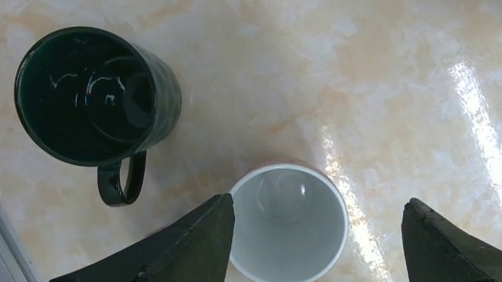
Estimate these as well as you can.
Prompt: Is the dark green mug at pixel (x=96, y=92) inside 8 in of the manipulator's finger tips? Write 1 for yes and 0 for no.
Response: 0

